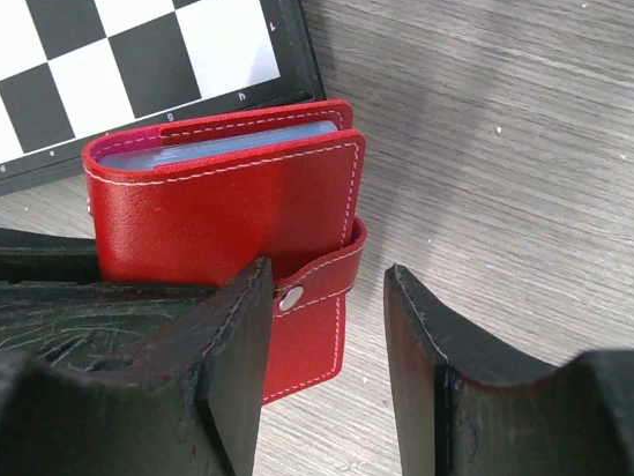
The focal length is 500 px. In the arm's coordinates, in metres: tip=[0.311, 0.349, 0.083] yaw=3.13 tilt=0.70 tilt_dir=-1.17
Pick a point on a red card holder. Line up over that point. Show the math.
Red card holder: pixel (201, 214)
Going straight down, the gripper lands at: (336, 263)
Offset right in the image ~ -0.025 m
Offset up in the image ~ 0.022 m
Image right, in the arm's axes = (cos(yaw), sin(yaw)) = (cos(3.13), sin(3.13)) = (-1.000, 0.012)
Image up, in the arm's axes = (-sin(yaw), cos(yaw)) = (-0.012, -1.000)
Move = offset right * image right + offset up * image up = -0.025 * (-1.000, 0.012) + 0.022 * (-0.012, -1.000) = (0.025, -0.022) m
Goal = tip + move = (0.311, 0.349) + (0.025, -0.022) = (0.336, 0.327) m
Distance to move = sqrt(0.025**2 + (-0.022)**2) = 0.033 m
Lined up to begin with (within 0.02 m)? 0.033 >= 0.02, so no
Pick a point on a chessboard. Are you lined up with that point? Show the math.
Chessboard: pixel (35, 43)
Going straight down, the gripper lands at: (336, 263)
Offset right in the image ~ -0.154 m
Offset up in the image ~ 0.072 m
Image right, in the arm's axes = (cos(yaw), sin(yaw)) = (cos(3.13), sin(3.13)) = (-1.000, 0.012)
Image up, in the arm's axes = (-sin(yaw), cos(yaw)) = (-0.012, -1.000)
Move = offset right * image right + offset up * image up = -0.154 * (-1.000, 0.012) + 0.072 * (-0.012, -1.000) = (0.153, -0.074) m
Goal = tip + move = (0.311, 0.349) + (0.153, -0.074) = (0.464, 0.275) m
Distance to move = sqrt(0.153**2 + (-0.074)**2) = 0.170 m
Lined up (within 0.02 m)? 0.170 >= 0.02, so no
